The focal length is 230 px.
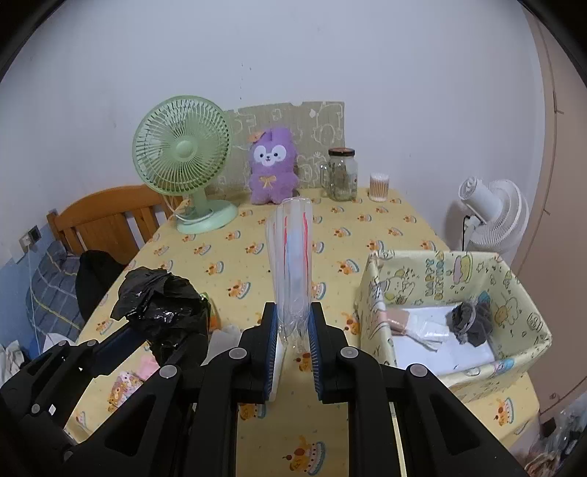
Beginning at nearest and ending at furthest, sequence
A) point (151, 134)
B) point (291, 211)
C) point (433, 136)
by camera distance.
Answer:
point (291, 211) < point (151, 134) < point (433, 136)

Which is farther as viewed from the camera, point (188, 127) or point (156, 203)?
point (156, 203)

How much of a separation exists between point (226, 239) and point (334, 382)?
44.8 centimetres

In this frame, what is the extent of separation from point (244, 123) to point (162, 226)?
38.6 cm

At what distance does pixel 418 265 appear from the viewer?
0.229m

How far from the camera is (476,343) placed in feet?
0.644

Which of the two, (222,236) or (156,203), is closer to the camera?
(222,236)

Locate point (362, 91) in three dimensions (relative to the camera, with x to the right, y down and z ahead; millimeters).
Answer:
(208, -476, 521)

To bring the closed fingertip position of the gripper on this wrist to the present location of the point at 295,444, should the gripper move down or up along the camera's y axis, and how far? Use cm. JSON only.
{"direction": "down", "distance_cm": 14.5}

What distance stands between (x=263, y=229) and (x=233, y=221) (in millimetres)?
102

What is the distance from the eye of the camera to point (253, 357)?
0.077 meters

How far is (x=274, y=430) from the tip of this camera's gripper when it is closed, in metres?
0.145

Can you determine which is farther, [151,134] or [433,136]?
[433,136]

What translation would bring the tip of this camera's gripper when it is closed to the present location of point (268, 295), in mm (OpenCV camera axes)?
(-37, 27, 204)

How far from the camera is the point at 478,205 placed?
0.521 meters

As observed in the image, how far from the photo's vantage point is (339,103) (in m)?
0.549

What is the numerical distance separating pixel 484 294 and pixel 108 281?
1064 mm

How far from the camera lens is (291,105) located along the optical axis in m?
0.557

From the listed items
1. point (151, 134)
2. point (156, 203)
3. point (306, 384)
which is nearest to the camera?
point (306, 384)

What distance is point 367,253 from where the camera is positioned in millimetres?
397

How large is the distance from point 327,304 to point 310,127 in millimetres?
527

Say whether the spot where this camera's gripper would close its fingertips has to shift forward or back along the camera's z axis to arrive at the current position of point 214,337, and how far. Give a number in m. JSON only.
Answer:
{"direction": "forward", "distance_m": 0.116}

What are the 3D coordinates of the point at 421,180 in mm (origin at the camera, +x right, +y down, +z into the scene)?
(453, -252, 668)

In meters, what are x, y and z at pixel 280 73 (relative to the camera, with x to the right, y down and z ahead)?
(-0.033, -0.512, 0.499)

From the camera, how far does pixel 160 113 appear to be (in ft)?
1.045

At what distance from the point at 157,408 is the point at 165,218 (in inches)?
33.12

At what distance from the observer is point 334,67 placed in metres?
0.482
